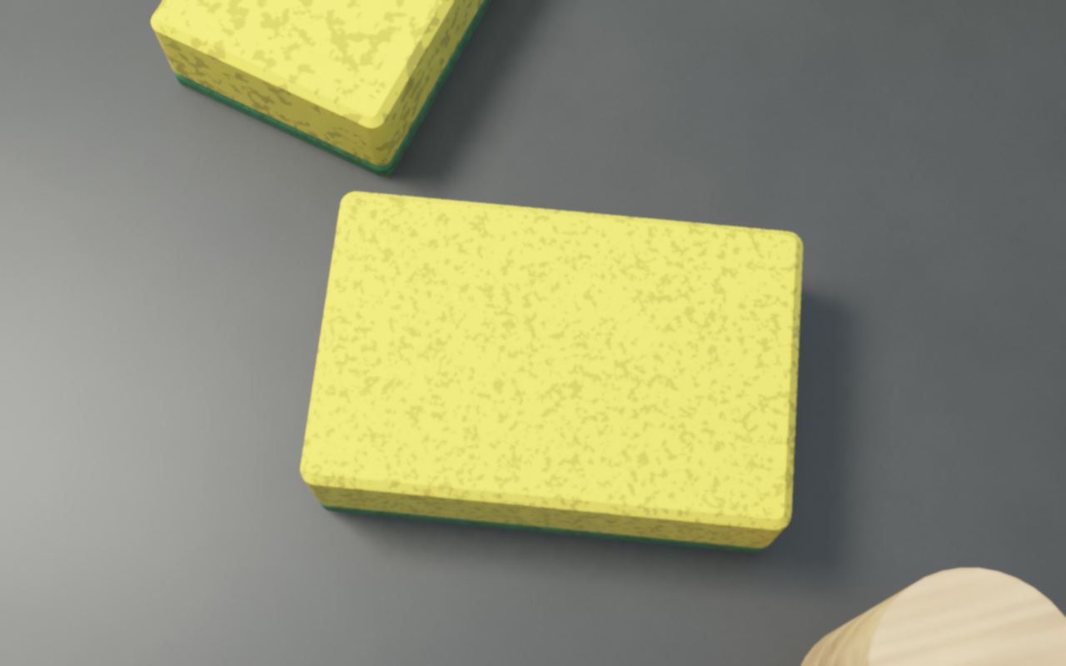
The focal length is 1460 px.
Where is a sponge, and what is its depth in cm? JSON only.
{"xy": [557, 373], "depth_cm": 33.5}
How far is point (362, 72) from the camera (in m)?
0.36
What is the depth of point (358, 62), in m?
0.36
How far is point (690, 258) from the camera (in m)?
0.34
